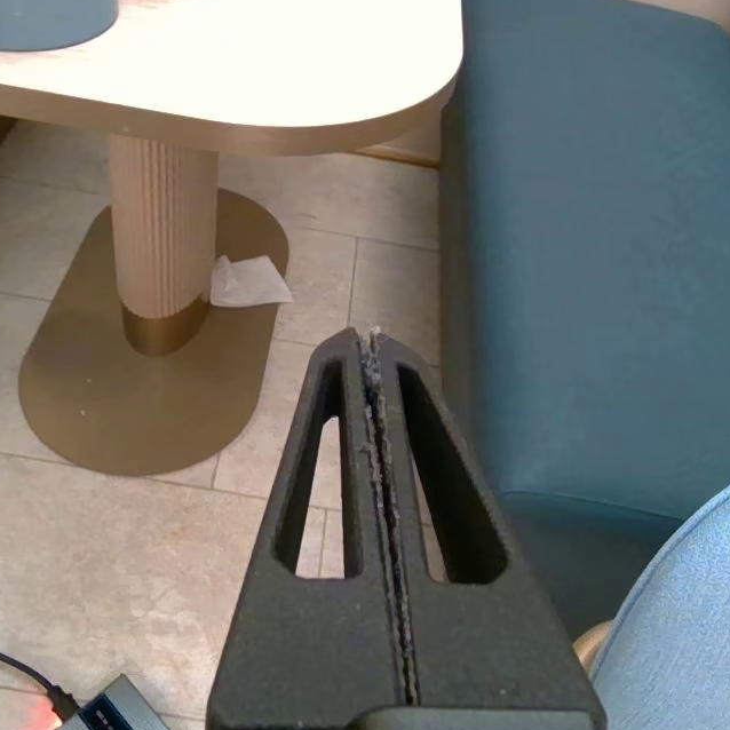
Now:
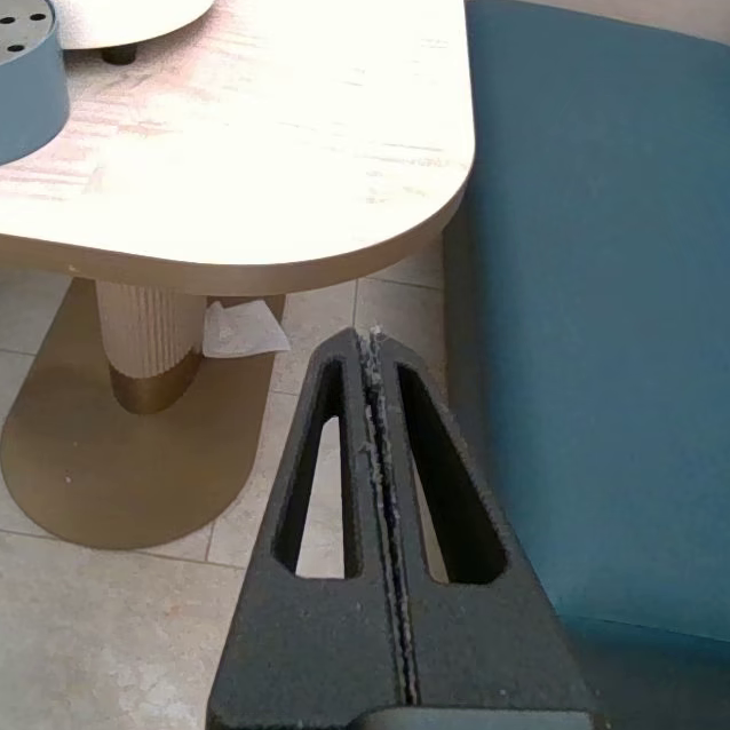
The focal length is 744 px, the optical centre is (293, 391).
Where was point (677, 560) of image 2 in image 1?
[642, 450]
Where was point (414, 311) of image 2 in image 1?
[412, 271]
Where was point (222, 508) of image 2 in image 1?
[227, 442]
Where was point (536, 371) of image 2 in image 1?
[519, 293]
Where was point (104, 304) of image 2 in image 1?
[119, 246]
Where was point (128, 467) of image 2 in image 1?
[139, 403]
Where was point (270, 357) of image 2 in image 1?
[273, 308]
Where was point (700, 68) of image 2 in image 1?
[684, 39]
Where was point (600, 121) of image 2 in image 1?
[587, 83]
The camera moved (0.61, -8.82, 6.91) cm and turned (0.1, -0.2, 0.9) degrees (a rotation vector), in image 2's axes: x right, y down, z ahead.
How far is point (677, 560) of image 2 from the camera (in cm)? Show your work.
Same point in image 1: (642, 450)
Lens distortion: small
With the camera's turn undone = (642, 450) rotated by (-0.1, 0.2, -0.9) degrees = (646, 446)
Parallax in y = 446 - 560 = -114 px
Pixels from centre = 446 - 391 = 55 px
Depth = (focal length * move down - pixels from centre * move ahead) / parallax = (744 * (-8.82) - 55 * 6.91) / (-114) = (-6562.08 - 380.05) / (-114) = -6942.13 / (-114) = 60.9 cm
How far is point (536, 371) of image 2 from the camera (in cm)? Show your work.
Same point in image 1: (519, 293)
Lens distortion: small
With the camera's turn undone = (519, 293) rotated by (-0.1, 0.2, -0.9) degrees = (520, 291)
Parallax in y = 291 - 371 = -80 px
Pixels from centre = 291 - 391 = -100 px
Depth = (focal length * move down - pixels from centre * move ahead) / parallax = (744 * (-8.82) - (-100) * 6.91) / (-80) = (-6562.08 - (-691)) / (-80) = -5871.08 / (-80) = 73.4 cm
